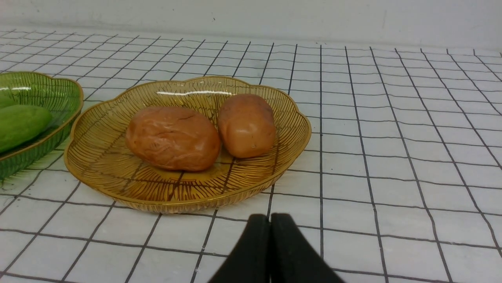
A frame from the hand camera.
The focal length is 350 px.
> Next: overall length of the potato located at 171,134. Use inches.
About 4 in.
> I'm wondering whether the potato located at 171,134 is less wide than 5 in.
Yep.
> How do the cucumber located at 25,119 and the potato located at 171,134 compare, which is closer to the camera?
The potato.
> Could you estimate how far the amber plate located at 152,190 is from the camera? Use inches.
About 14 in.
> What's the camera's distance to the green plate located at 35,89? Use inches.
About 19 in.
